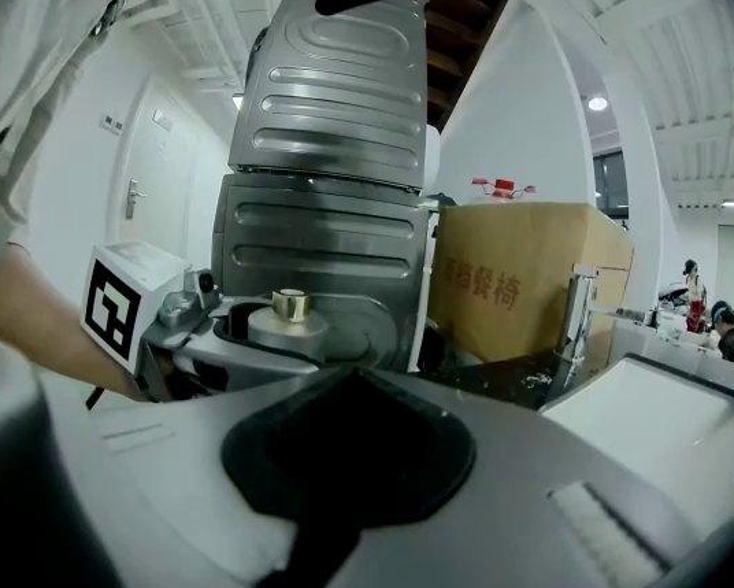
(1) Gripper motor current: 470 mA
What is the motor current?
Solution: The gripper motor current is 470 mA.
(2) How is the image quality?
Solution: The image is somewhat soft, with strong wide-angle distortion.
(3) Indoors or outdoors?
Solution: Indoors
(4) Report the depth value at the spot at pixel x=288, y=321. Give it in millimetres. Reply in plain English.
Solution: Around 150 mm.
(5) How far back from the ribbed metal case at pixel x=325, y=102 is the cardboard box at pixel x=523, y=278 along the optical axis in millimetres? Reply in plain English.
Solution: by 79 mm
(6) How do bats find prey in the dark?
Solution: Many bats use echolocation, listening for echoes of their calls.
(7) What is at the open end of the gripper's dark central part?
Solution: A pale object with a gold top
